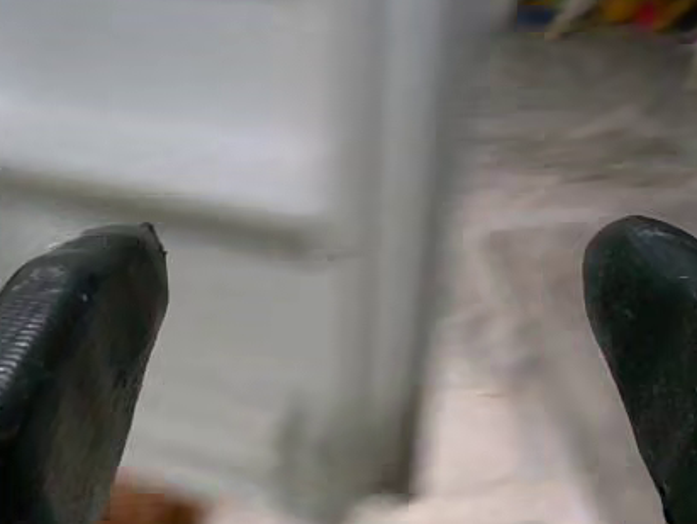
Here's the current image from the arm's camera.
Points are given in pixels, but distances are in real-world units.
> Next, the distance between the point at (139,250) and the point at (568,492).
A string stretched from the point at (139,250) to the point at (568,492) would measure 96.8 cm.
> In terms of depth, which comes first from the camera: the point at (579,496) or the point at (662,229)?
Of the two, the point at (579,496) and the point at (662,229), the one nearest the camera is the point at (662,229).
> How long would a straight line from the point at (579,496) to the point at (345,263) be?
The point at (345,263) lies at a distance from the point at (579,496) of about 66.4 cm.
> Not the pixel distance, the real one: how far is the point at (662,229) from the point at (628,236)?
The distance of the point at (662,229) from the point at (628,236) is about 0.4 cm.
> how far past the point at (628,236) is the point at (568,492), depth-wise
Behind the point at (628,236), at a greater camera distance, sits the point at (568,492), by 85.7 cm.
